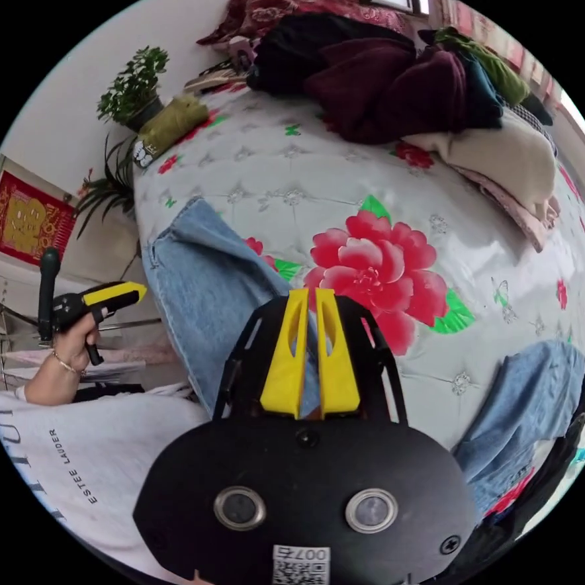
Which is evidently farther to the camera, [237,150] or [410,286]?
[237,150]

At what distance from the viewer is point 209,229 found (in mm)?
333

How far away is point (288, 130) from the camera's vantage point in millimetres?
378

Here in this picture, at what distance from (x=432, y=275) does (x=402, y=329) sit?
10.2 cm

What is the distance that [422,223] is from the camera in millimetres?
264

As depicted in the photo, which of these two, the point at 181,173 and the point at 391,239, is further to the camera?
the point at 181,173

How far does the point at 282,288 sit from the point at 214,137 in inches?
22.44

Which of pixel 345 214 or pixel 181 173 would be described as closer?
pixel 345 214

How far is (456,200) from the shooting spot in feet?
0.833

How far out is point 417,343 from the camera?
23.3 cm

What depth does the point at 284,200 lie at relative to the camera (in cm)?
33.1

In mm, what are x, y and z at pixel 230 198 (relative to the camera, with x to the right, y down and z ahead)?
(-136, -204, 365)

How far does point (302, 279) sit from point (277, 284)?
40 millimetres

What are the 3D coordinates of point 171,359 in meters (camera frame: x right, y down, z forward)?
(-0.926, 0.500, 1.190)

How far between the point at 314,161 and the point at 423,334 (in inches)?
15.19

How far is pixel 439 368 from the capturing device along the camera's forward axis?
0.217m

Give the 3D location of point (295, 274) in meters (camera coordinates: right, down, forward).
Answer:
(0.005, -0.028, 0.297)

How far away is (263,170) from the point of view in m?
0.361

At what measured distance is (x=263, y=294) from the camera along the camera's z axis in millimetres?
299

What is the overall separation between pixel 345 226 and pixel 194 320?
1.015 feet

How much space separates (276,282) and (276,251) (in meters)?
0.060
